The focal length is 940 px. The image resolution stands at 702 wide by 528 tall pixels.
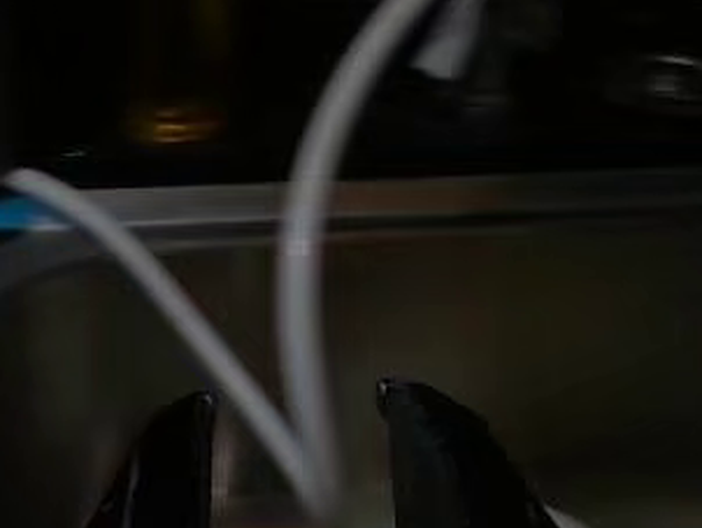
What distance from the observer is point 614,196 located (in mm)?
472

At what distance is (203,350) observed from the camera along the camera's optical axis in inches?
16.38

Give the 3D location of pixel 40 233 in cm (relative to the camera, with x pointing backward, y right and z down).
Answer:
(-41.2, -13.9, -1.4)

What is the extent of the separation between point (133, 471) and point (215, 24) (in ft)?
1.242

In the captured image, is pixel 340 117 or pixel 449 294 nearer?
pixel 340 117

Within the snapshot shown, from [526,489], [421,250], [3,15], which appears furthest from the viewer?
[421,250]

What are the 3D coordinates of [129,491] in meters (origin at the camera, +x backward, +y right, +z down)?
(-0.081, -0.019, 0.020)

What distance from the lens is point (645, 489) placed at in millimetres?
533

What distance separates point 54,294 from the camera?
0.405 meters

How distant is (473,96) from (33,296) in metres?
0.238

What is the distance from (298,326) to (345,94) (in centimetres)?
8.2

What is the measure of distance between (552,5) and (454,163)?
0.275ft

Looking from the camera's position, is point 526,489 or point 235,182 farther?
point 235,182

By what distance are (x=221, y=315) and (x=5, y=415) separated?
0.111 m

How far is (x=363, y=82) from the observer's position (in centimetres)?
32.3

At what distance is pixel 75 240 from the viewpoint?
41.5 centimetres

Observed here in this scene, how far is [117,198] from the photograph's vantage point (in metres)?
0.427

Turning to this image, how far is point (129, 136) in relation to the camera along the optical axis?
0.457 meters

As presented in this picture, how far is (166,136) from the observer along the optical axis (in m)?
0.457

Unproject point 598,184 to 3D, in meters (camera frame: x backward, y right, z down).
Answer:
(-0.472, 0.118, -0.038)

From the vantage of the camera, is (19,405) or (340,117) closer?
(340,117)

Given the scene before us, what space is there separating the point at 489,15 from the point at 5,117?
0.744 ft

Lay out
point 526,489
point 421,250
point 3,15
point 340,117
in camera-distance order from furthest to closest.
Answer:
point 421,250
point 3,15
point 340,117
point 526,489
